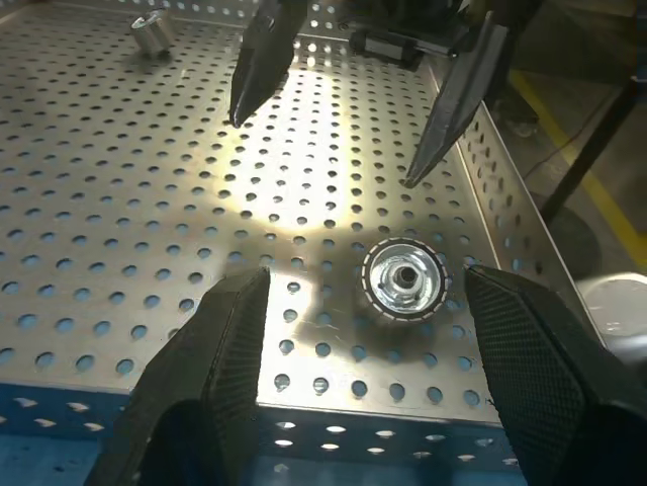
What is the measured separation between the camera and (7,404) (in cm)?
11.8

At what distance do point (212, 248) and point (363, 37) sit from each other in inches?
4.91

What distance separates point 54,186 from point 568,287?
0.261 meters

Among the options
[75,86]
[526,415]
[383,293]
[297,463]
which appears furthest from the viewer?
[75,86]

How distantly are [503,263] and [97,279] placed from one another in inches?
7.79

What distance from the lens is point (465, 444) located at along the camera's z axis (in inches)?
4.96

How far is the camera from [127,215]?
207 mm

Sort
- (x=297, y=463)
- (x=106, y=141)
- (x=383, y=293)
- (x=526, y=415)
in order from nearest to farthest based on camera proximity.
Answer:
(x=526, y=415) → (x=297, y=463) → (x=383, y=293) → (x=106, y=141)

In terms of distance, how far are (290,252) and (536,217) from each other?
0.401ft

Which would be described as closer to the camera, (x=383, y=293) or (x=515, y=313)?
(x=515, y=313)

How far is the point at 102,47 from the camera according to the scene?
1.117 feet

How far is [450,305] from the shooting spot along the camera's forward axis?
0.615 ft

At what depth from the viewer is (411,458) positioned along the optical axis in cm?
13.5

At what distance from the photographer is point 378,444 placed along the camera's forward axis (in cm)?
12.9

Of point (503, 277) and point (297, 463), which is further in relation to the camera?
point (297, 463)

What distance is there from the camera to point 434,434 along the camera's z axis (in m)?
0.123

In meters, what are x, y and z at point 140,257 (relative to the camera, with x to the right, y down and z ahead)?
(-0.089, 0.005, 0.189)

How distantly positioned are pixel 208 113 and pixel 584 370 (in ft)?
0.915

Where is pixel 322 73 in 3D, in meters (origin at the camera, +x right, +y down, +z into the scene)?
(-0.002, -0.153, 0.349)

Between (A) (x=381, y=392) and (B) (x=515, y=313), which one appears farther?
(A) (x=381, y=392)

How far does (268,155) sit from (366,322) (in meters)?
0.135

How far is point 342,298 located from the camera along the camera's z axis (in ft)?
0.606

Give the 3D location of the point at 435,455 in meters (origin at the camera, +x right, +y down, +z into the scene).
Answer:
(0.037, 0.070, 0.132)
